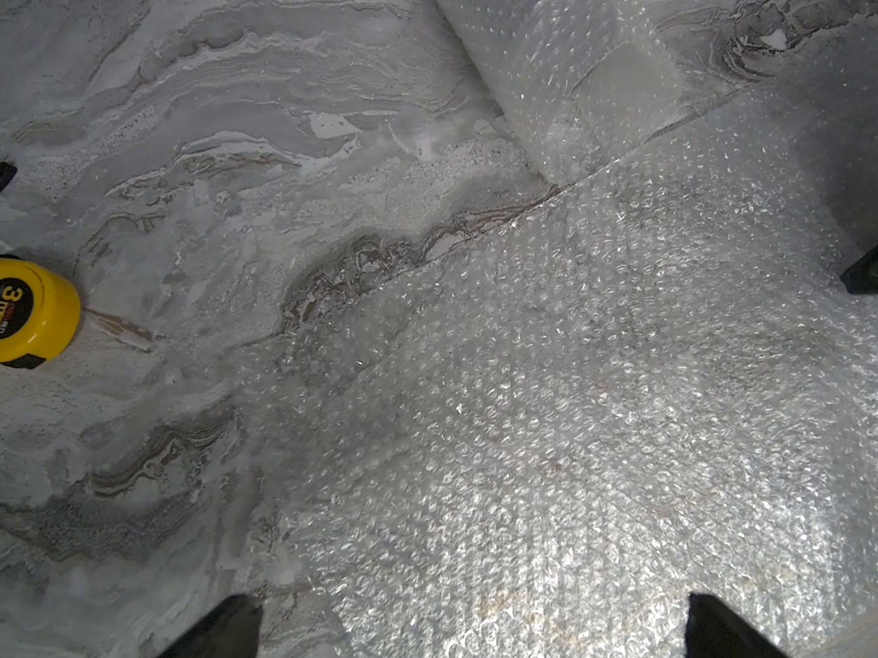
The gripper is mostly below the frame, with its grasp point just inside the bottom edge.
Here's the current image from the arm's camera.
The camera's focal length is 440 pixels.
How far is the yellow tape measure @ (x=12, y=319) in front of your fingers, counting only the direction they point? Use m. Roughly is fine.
0.18 metres.

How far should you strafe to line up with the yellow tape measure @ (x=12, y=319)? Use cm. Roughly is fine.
27 centimetres left.

